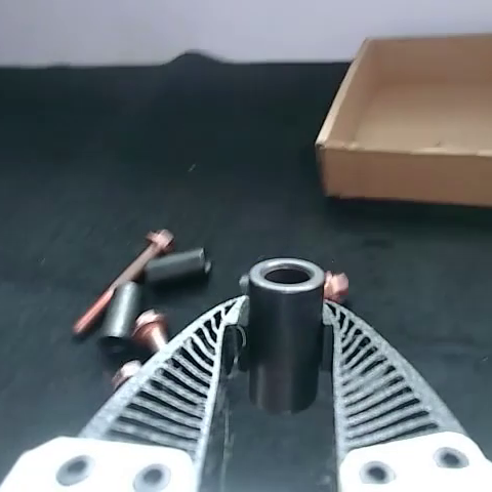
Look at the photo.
Input: Jaw opening for the dark sleeve @ column 284, row 333?
Output: 20 millimeters
Input: From the image, estimate how long the dark sleeve @ column 284, row 333 really is.
A: 174 millimeters B: 41 millimeters C: 85 millimeters
Output: B
Input: Let me know the depth of the dark sleeve @ column 284, row 333.
A: 77 millimeters B: 116 millimeters
Output: B
